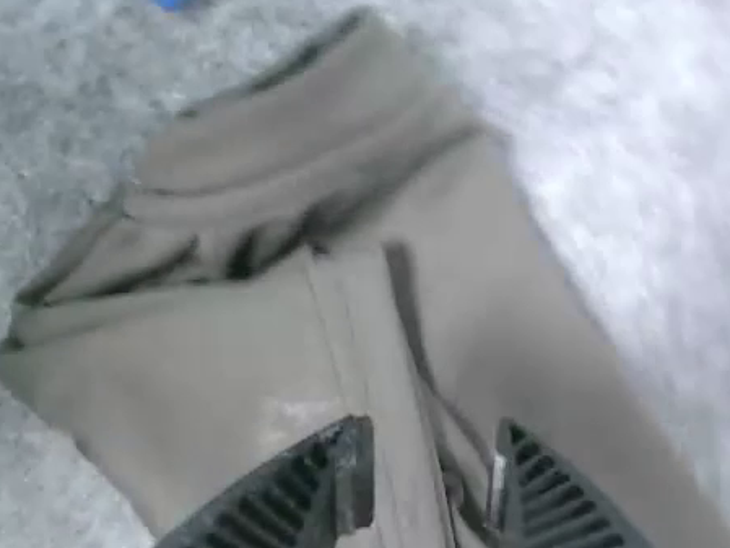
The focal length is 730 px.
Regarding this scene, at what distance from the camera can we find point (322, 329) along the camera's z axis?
0.577ft

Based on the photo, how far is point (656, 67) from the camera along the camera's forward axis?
185 millimetres

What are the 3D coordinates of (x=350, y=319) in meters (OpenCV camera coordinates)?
(-0.004, 0.011, 0.176)

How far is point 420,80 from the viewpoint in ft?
0.586

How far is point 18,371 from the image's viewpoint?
0.185m

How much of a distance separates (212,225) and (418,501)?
0.281ft

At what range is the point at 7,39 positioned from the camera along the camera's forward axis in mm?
180

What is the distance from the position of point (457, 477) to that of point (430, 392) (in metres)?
0.024

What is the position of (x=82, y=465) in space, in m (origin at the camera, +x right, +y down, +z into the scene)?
(-0.075, 0.051, 0.200)

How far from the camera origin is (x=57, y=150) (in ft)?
0.607

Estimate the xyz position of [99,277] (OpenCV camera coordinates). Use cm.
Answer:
(-6.1, 0.1, 17.7)

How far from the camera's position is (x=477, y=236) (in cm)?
18.9

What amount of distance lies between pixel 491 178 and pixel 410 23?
0.042 m

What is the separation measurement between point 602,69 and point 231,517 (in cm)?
14.3

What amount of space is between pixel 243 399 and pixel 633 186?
0.114 m

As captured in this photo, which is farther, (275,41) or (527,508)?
(275,41)

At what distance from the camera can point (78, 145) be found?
185 mm

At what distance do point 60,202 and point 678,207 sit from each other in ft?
0.517

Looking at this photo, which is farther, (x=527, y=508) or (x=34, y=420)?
(x=34, y=420)

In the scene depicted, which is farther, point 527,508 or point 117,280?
point 117,280

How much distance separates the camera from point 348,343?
177 millimetres
